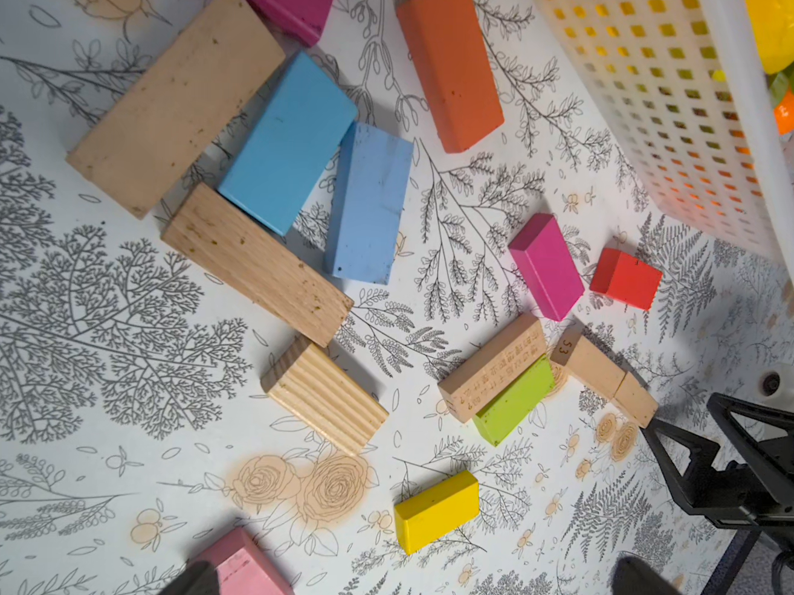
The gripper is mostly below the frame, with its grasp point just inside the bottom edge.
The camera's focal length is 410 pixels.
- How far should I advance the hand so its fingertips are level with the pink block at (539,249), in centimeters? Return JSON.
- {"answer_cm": 17}
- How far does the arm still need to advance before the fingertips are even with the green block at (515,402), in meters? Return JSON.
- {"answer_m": 0.16}
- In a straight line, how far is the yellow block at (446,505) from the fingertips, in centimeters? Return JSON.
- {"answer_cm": 17}
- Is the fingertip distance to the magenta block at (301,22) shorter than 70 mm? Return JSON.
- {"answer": false}
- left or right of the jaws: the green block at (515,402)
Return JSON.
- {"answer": "right"}
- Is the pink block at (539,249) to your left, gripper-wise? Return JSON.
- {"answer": false}
